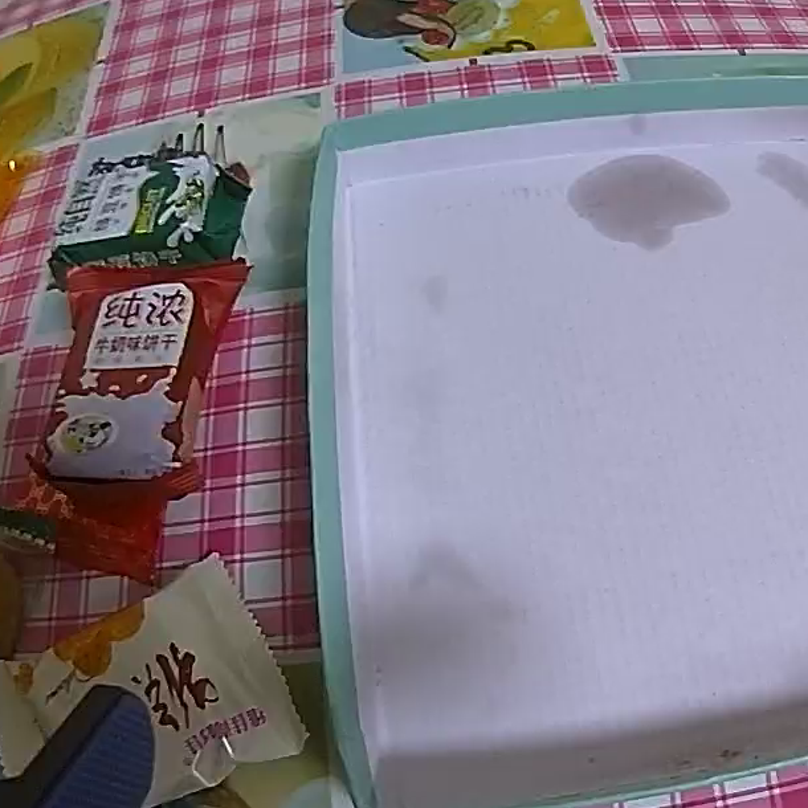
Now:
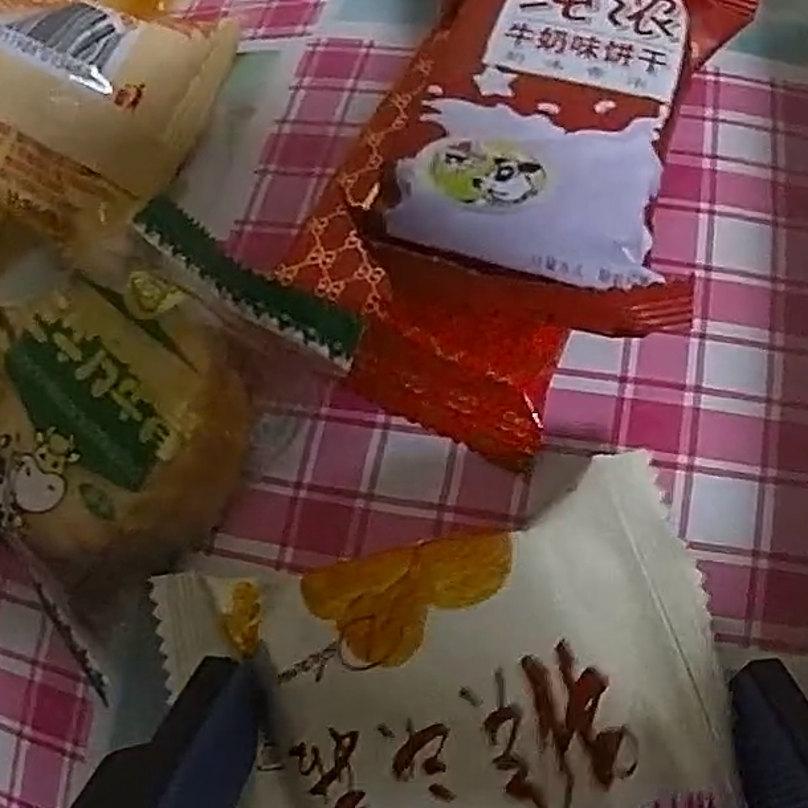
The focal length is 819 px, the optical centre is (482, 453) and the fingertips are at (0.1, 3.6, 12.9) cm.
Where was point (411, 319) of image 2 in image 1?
[83, 515]
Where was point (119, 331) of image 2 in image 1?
out of view
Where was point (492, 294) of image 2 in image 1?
[111, 493]
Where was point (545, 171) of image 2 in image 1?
[112, 425]
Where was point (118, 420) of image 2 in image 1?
out of view
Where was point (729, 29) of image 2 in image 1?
[232, 294]
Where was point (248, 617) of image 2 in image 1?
[27, 675]
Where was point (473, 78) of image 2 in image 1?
[79, 380]
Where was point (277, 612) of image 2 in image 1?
[42, 667]
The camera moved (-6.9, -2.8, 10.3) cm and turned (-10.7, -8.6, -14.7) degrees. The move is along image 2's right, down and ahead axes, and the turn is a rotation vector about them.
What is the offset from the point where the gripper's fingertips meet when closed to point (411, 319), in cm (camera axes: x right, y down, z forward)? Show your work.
Match in image 1: (83, 515)
Lens distortion: too large to triangulate
Depth by eye: about 13.1 cm
Right of the camera = (x - centre x) * depth / focal length = (411 - 482) * 13.1 / 819 = -1.1 cm
Down from the camera = (y - centre y) * depth / focal length = (319 - 453) * 13.1 / 819 = -2.1 cm
Offset = (right, down, depth) - fingertips = (-1.1, -2.1, 13.1) - (0.1, 3.6, 12.9) = (-1.2, -5.7, 0.2) cm
Would the fingertips close on that exact spot? no
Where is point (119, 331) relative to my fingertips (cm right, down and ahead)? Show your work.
Match in image 1: out of view, so can't triangulate
Depth by eye: about 12.6 cm
Right of the camera: about -6.1 cm
Down from the camera: about -2.0 cm
Offset = (right, down, depth) - fingertips = (-6.1, -2.0, 12.6) - (0.1, 3.6, 12.9) = (-6.2, -5.6, -0.3) cm
Would the fingertips close on that exact spot? no
